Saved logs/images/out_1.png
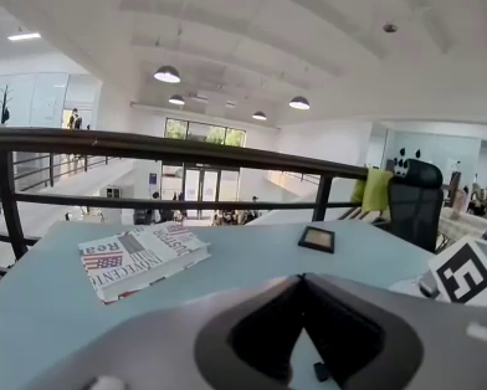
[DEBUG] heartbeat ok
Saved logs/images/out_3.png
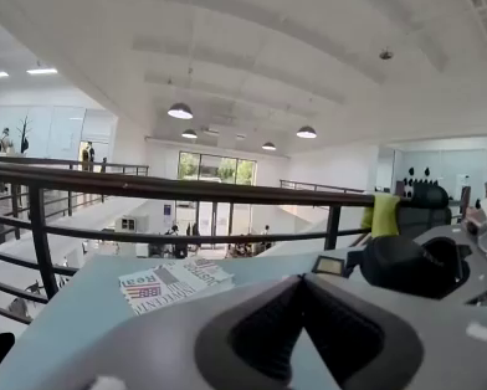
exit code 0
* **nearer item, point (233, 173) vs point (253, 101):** Point (253, 101)
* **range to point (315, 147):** 17.4 ft
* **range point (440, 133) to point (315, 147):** 11.5 ft
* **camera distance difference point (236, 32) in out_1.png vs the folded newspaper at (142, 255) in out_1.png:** 8.8 ft
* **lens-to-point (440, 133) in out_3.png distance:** 6.7 ft
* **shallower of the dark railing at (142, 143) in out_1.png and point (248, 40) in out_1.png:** The dark railing at (142, 143) in out_1.png
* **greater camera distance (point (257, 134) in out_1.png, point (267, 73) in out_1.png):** Point (257, 134) in out_1.png
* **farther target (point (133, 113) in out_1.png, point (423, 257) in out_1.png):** Point (133, 113) in out_1.png
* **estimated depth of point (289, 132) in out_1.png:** 19.5 ft
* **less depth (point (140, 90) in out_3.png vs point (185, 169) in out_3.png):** Point (140, 90) in out_3.png
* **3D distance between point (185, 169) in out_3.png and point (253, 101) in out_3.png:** 10.1 ft
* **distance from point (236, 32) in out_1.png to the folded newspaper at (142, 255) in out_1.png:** 14.1 ft
